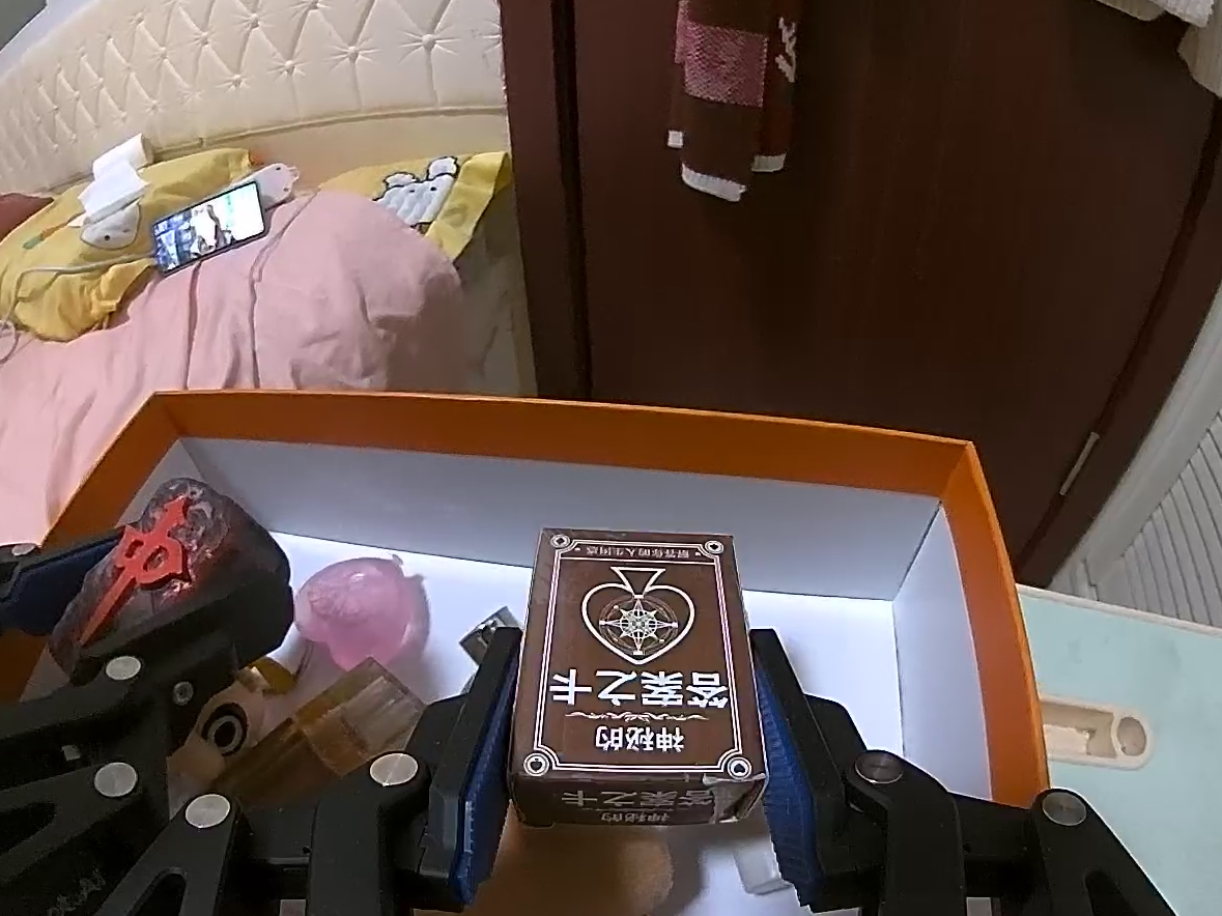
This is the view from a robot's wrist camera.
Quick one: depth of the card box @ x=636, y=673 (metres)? 0.104
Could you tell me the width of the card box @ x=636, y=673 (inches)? 1.5
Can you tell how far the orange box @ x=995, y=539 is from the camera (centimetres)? 11.6
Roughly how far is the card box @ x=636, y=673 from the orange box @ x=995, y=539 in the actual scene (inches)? 3.0
